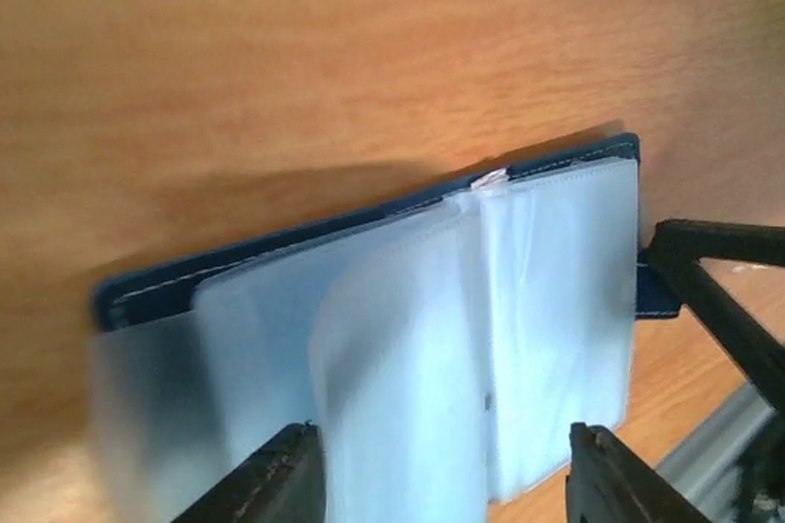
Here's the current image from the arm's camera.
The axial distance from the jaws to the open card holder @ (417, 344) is 1.3 inches.
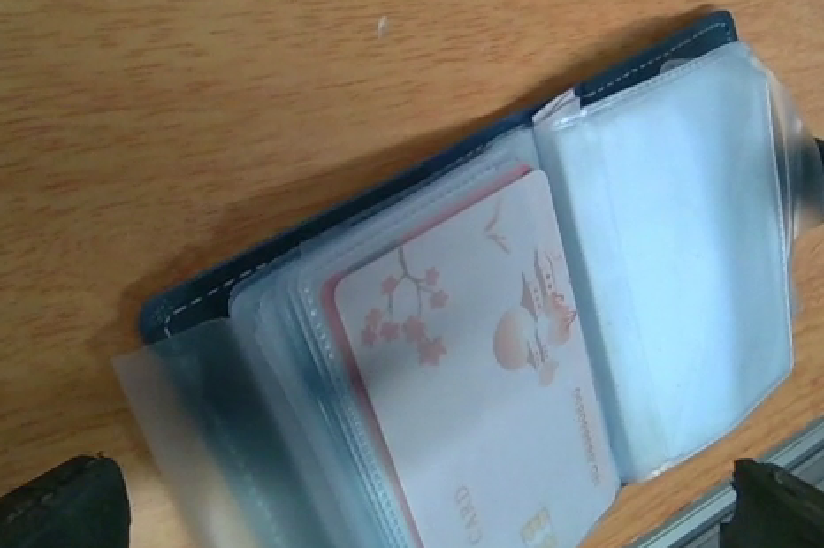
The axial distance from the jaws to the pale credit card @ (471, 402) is 1.4 inches.
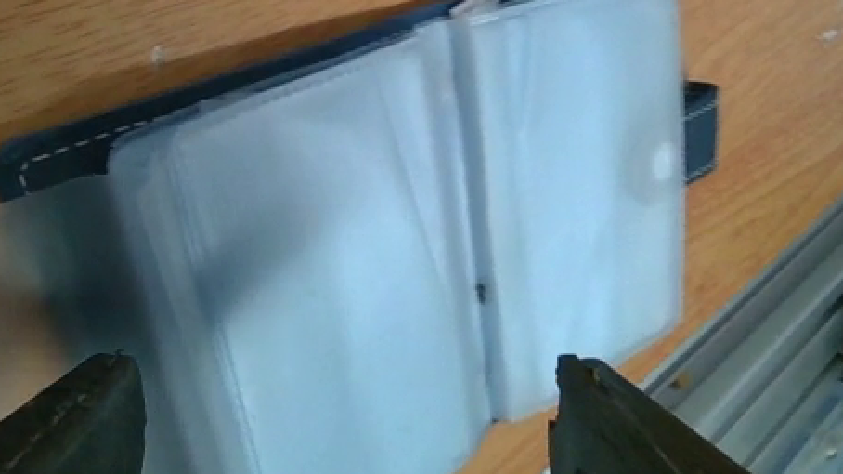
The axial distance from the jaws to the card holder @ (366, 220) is 1.6 inches.
